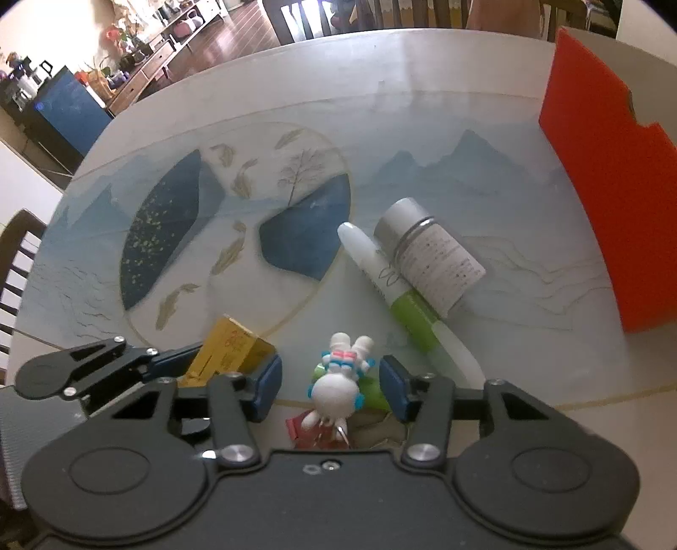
how far away is the surface at 341,188 from the surface at 496,408
Answer in cm. -> 20.1
please estimate depth for the surface at 185,397
Answer in cm. -> 8.2
How far would I have to move to get from the surface at 233,224 to the surface at 458,45 in a straight line? Answer in cm. -> 35.0
Any idea how far the surface at 152,216 is from the surface at 185,397? Answer in cm. -> 27.1
From this vantage point, how far off is the surface at 403,137? Answer in cm. -> 24.3
